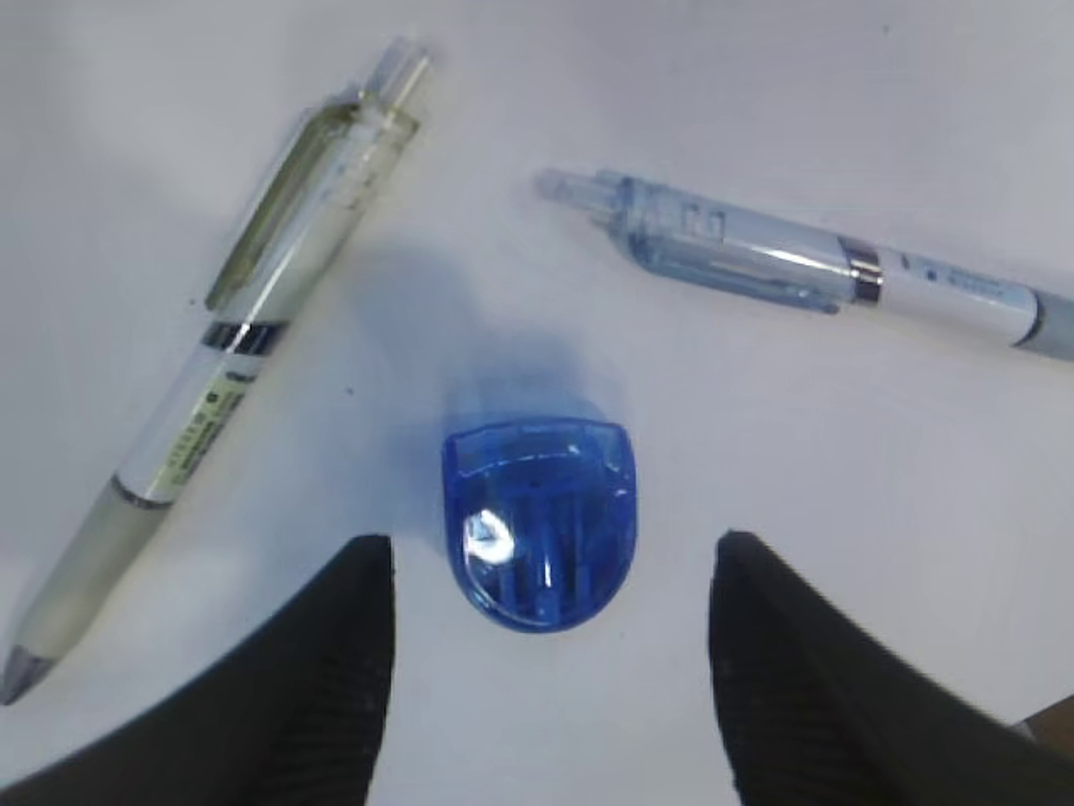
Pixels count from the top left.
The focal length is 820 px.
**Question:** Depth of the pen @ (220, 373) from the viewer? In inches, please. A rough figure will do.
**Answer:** Roughly 6 inches.

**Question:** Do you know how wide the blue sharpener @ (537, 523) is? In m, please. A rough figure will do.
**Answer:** It measures about 0.04 meters.

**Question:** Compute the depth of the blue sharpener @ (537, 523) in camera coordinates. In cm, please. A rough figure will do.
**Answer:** Roughly 15 centimeters.

